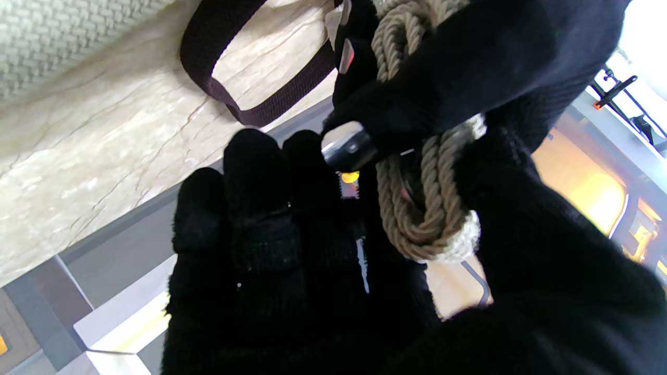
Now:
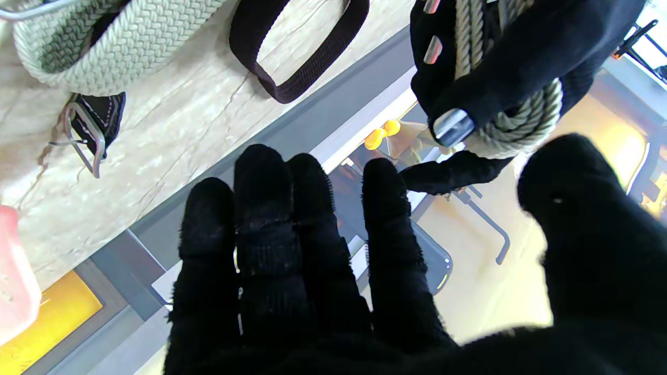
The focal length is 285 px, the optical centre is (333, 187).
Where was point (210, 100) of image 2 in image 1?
[161, 120]
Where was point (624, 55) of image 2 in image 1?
[605, 106]
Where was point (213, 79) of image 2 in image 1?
[162, 97]
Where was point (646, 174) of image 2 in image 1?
[626, 225]
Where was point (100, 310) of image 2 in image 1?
[5, 354]
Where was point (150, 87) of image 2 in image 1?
[72, 103]
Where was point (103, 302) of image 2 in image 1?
[9, 344]
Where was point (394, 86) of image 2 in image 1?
hidden
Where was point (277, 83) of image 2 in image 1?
[244, 107]
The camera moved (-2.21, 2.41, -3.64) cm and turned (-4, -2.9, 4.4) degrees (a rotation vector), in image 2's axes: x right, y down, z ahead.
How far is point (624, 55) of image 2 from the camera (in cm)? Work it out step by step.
In image 1: (605, 106)
Lens distortion: too large to triangulate
Depth: about 80.3 cm
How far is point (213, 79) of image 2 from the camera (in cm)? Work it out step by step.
In image 1: (162, 97)
Lens distortion: small
Without the rotation = (162, 97) rotated by (4, 2.9, -4.4) degrees = (170, 91)
Disparity in x = 170 - 213 = -43 px
Pixels from centre = 170 - 333 = -163 px
Depth = (focal length * move right - pixels from centre * move ahead) / disparity = (285 * (-2.21) - (-163) * (-3.64)) / (-43) = (-629.85 - 593.32) / (-43) = -1223.17 / (-43) = 28.4 cm
